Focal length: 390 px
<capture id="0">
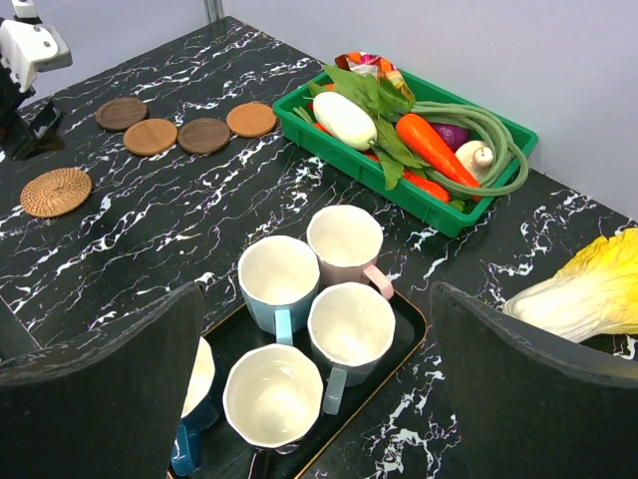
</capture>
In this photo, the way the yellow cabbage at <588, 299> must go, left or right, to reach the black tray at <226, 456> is left.
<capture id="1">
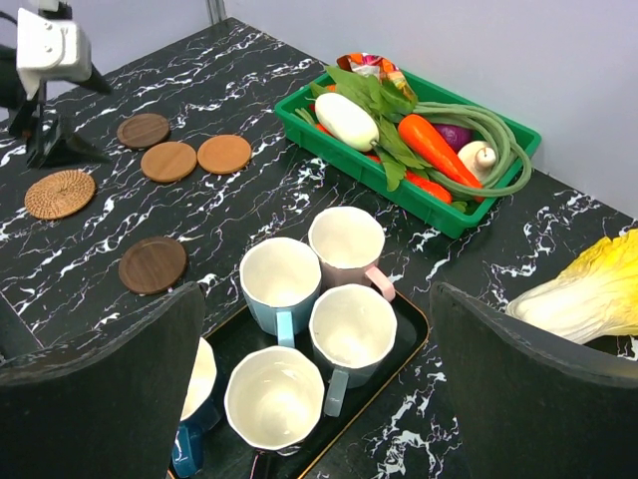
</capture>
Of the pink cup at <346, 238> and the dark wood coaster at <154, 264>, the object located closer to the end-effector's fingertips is the pink cup.
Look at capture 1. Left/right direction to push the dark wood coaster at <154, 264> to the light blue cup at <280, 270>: right.
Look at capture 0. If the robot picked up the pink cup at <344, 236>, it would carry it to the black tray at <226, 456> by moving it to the left in the frame.
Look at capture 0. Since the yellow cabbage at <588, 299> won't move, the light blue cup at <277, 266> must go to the right in the image to meet it.
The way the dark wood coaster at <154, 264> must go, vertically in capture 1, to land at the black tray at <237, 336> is down.
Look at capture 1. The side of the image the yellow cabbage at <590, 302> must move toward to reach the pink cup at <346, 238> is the left.
